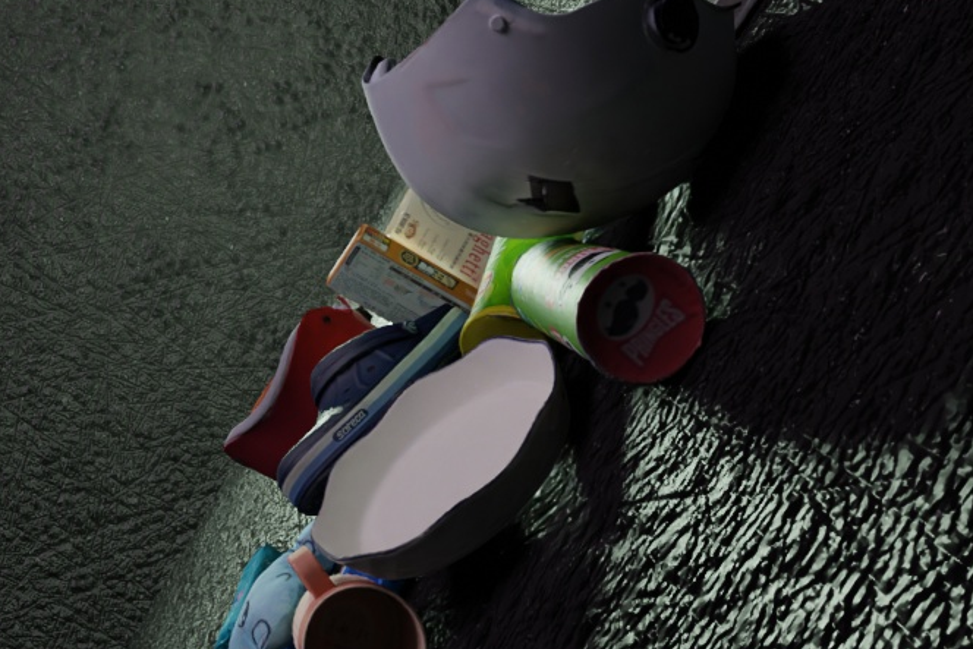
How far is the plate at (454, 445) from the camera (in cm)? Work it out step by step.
Edges: (546, 341), (333, 559)
Physical size across the line of sight ≈ 20.4 cm
Size in pixels = √((546 - 333)² + (559 - 341)²) = 305 px
Focal length ≈ 1340 px
Depth = focal length · physical size / size in pixels = 1340 · 20.4 / 305 = 89.6 cm
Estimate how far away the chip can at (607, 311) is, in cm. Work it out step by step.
Edges: (510, 295), (704, 327)
Physical size across the line of sight ≈ 12.2 cm
Size in pixels = √((704 - 510)² + (327 - 295)²) = 197 px
Depth = focal length · physical size / size in pixels = 1340 · 12.2 / 197 = 83.0 cm
